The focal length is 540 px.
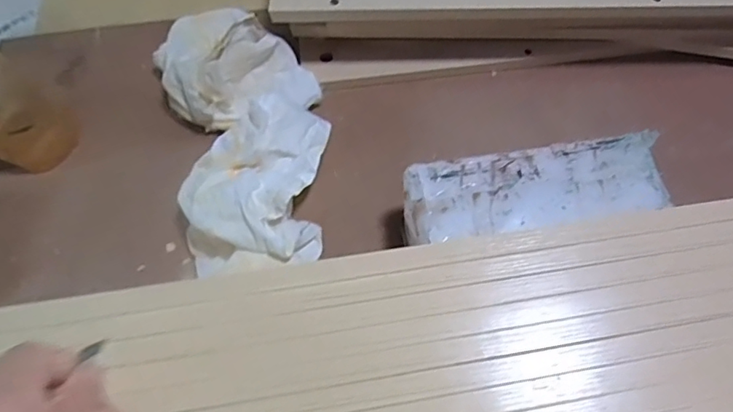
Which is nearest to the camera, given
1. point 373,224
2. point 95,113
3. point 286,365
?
point 286,365

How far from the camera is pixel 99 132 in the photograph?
2.007 ft

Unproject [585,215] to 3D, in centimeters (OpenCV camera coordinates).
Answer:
(17.5, 0.7, 40.3)

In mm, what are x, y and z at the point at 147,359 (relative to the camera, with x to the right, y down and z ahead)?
(-118, 85, 325)

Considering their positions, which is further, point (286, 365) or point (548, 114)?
point (548, 114)

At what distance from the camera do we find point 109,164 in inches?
23.50

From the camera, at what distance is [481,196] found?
423 mm

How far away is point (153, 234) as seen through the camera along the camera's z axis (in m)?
0.561

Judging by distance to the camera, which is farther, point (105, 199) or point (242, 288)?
point (105, 199)

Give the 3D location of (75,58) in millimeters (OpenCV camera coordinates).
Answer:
(-318, -167, 666)

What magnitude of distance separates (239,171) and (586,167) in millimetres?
308

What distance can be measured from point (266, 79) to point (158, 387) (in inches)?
13.85

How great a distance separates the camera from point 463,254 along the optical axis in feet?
1.098

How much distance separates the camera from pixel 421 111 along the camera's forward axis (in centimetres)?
58.7

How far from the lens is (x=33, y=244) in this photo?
0.567 m

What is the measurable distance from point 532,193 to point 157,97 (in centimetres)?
42.0

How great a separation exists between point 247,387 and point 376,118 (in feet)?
1.144

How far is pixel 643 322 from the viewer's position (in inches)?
11.92

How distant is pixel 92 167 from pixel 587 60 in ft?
1.787

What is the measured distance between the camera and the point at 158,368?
1.057 ft

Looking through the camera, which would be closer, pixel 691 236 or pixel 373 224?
pixel 691 236

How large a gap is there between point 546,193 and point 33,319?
351mm

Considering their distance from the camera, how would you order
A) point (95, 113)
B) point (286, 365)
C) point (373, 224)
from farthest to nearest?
point (95, 113) > point (373, 224) > point (286, 365)
